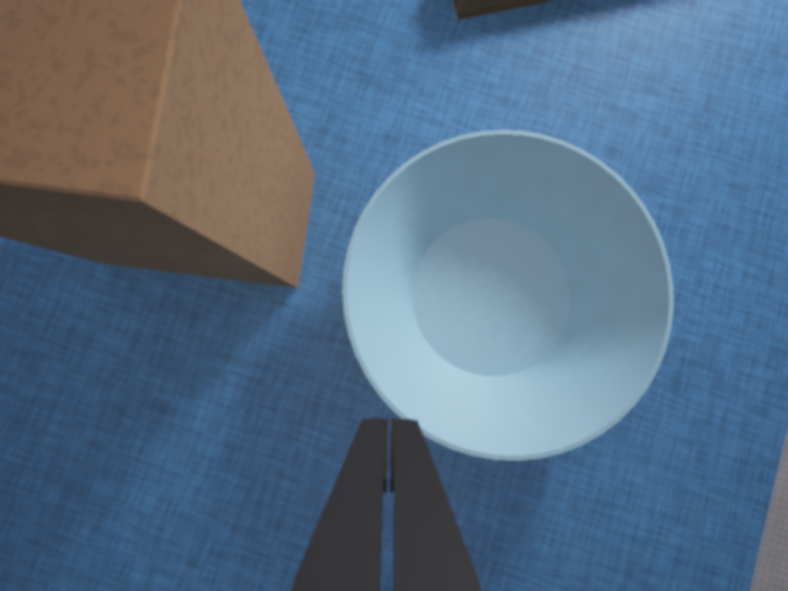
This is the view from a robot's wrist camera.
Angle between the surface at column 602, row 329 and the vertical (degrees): 45
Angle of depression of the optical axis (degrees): 84
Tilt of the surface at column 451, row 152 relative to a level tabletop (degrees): 51
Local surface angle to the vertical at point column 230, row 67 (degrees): 0
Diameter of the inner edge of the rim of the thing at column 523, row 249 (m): 0.158
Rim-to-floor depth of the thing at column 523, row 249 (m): 0.035
